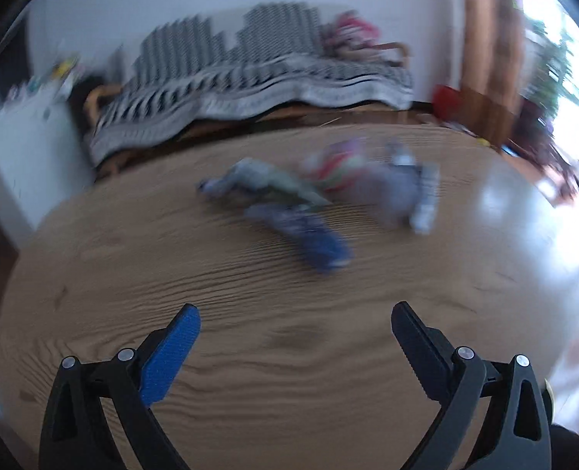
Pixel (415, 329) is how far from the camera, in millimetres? The depth is 81 mm.
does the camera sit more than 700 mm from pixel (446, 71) yes
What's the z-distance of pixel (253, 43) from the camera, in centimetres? Roughly 108.1 cm.
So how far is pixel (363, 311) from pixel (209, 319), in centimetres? Roughly 13.1 cm in a straight line.
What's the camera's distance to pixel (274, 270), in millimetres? Around 218 mm.
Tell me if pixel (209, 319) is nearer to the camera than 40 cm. yes
